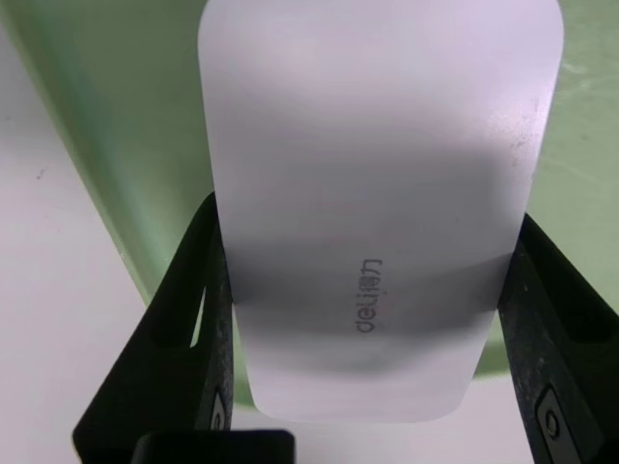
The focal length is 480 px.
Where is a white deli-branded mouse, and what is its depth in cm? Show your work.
Pixel: (377, 194)
Edges: (214, 186), (531, 186)
Span in pixels = 531 - 214 = 317 px
Actual span ≈ 6.8 cm
Distance = focal length × actual span / span in pixels = 480 × 6.8 / 317 = 10.3 cm
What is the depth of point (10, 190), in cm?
15.8
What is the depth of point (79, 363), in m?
0.201
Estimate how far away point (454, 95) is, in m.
0.091
